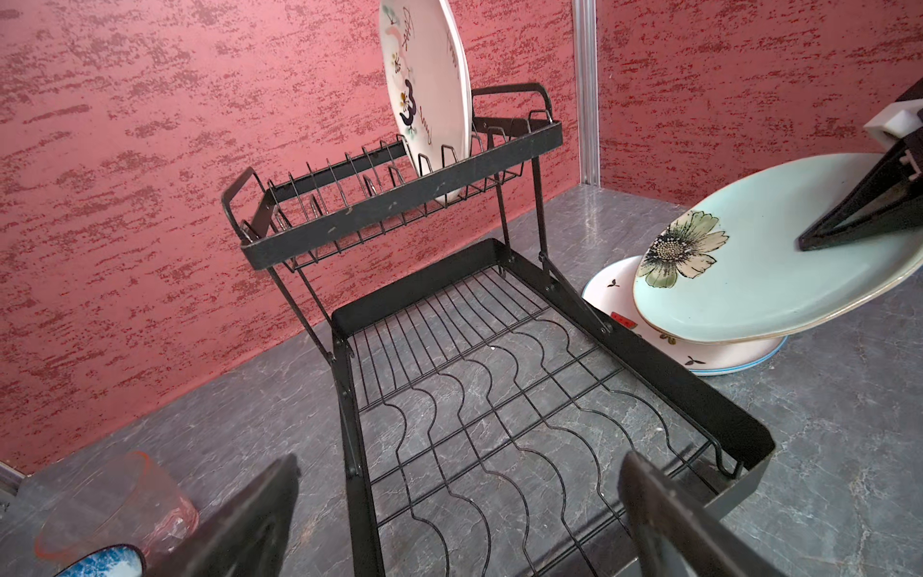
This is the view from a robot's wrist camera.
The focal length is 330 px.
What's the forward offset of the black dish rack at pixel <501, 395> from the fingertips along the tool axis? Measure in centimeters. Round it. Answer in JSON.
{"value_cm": 20}

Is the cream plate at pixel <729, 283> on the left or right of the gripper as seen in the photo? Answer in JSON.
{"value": "right"}

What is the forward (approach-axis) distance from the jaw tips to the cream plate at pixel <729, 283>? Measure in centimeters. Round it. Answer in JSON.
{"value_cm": 19}

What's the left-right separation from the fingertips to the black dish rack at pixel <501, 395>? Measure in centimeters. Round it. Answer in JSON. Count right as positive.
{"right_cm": 5}

